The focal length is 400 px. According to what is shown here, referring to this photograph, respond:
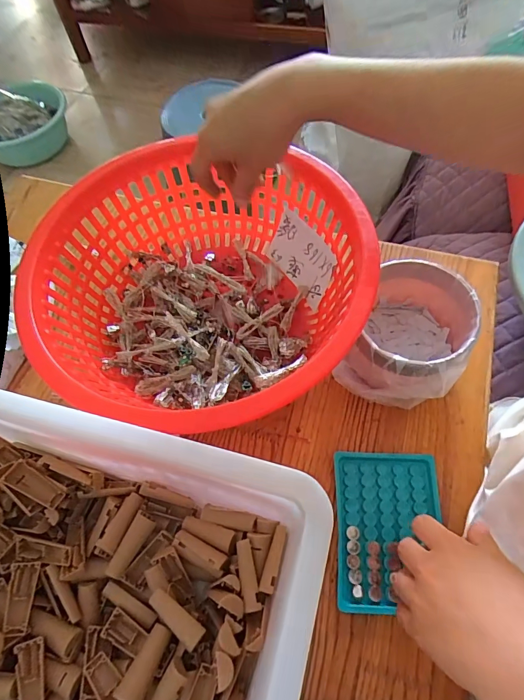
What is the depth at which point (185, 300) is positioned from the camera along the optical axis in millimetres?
448

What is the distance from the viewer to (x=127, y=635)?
0.310 metres

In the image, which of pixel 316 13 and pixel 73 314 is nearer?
pixel 73 314

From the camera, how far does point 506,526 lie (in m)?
0.282

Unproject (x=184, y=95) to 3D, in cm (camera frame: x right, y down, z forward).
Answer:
(-19.9, -65.0, 103.6)

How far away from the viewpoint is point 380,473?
37.6 centimetres

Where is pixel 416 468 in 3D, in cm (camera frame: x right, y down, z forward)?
(14.8, 11.4, 37.5)

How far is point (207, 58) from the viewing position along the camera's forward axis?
1.644 m

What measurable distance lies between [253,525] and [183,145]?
0.396 meters

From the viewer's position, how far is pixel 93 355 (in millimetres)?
402

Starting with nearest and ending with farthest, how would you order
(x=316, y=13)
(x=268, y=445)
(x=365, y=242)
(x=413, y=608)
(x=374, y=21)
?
(x=413, y=608), (x=365, y=242), (x=268, y=445), (x=374, y=21), (x=316, y=13)

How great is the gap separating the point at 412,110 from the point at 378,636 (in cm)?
40.5

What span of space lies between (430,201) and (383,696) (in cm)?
70.1

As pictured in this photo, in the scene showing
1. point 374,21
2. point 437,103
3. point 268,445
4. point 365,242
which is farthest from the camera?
point 374,21

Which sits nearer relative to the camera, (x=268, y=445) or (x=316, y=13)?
(x=268, y=445)

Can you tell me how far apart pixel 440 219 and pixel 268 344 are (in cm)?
47.2

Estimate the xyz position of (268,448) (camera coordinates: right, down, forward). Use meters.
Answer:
(0.007, 0.100, 0.402)

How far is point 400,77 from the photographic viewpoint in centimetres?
27.0

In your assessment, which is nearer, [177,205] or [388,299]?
[388,299]

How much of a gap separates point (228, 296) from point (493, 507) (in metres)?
0.326

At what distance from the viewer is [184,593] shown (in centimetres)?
33.1

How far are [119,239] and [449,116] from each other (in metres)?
0.353

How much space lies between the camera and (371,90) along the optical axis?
274 millimetres
